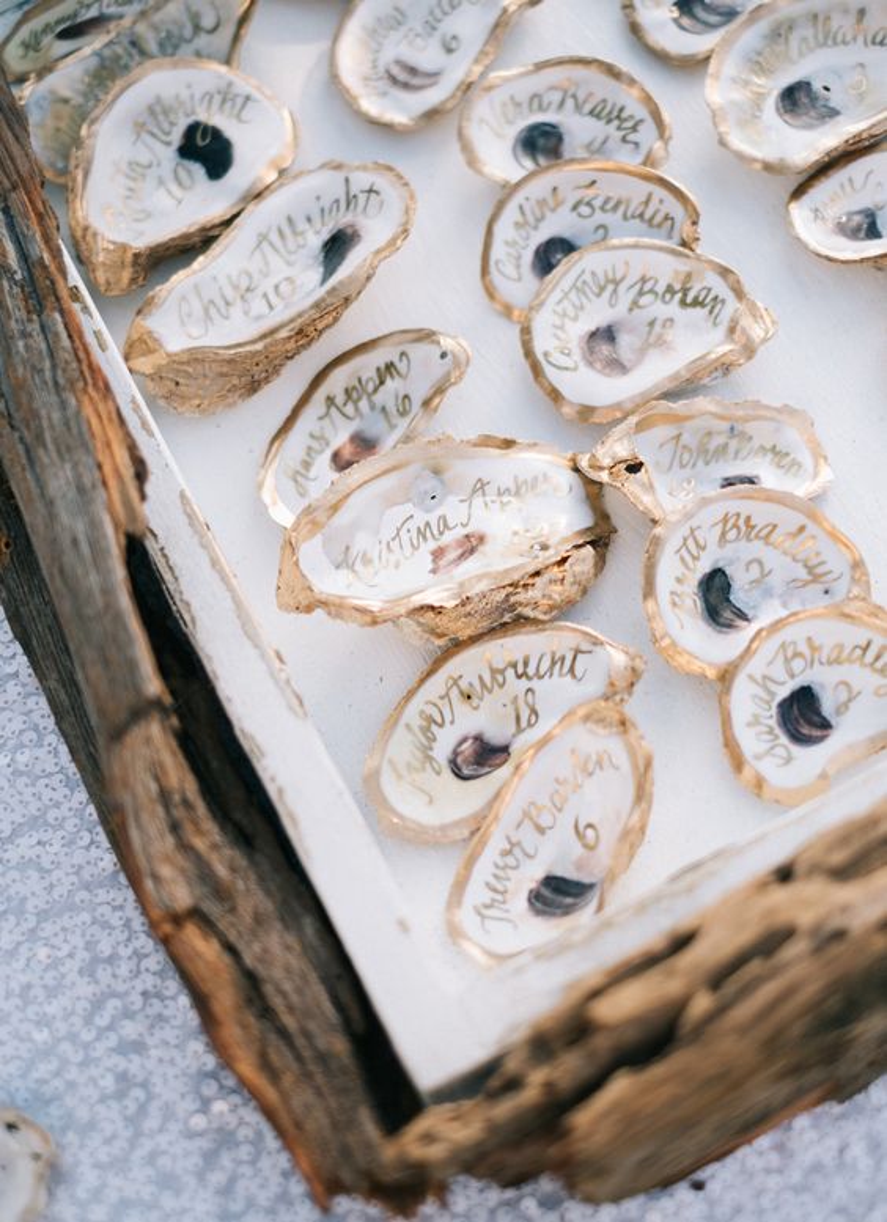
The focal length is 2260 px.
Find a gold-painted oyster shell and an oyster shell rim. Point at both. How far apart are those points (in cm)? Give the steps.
Gold-painted oyster shell: pixel (447, 538), depth ~ 62.5 cm
Oyster shell rim: pixel (444, 592), depth ~ 59.7 cm
Offset in the image plane ~ 1.5 cm
Depth offset = 62.5 - 59.7 = 2.8 cm
Distance = sqrt(offset in the image plane**2 + depth offset**2) = sqrt(1.5**2 + 2.8**2) = 3.2 cm
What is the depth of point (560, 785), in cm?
58.1
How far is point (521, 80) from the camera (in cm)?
70.3
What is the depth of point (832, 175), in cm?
66.6
